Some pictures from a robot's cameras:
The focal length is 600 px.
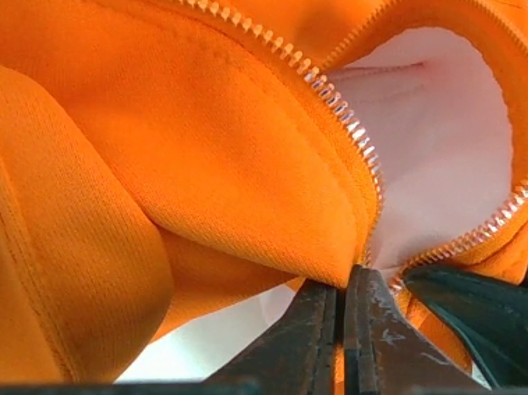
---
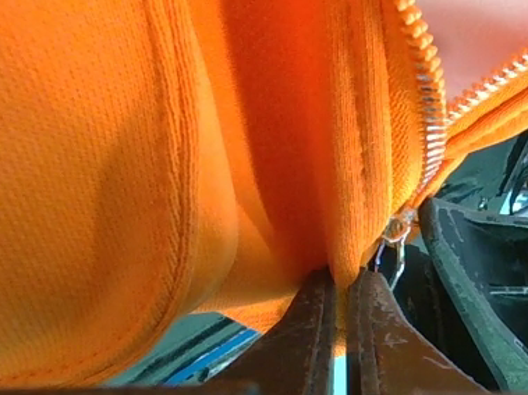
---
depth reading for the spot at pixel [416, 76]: 10.4 cm
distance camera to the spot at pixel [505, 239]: 18.9 cm
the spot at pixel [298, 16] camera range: 10.0 cm
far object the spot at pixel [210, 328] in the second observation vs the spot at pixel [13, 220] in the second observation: the spot at pixel [210, 328] in the second observation
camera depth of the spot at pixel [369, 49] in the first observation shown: 23.3 cm
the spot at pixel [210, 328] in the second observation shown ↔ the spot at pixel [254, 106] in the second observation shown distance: 16.3 cm
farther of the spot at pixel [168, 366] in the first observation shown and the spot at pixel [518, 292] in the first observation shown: the spot at pixel [168, 366] in the first observation shown
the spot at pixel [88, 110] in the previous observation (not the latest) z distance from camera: 14.5 cm
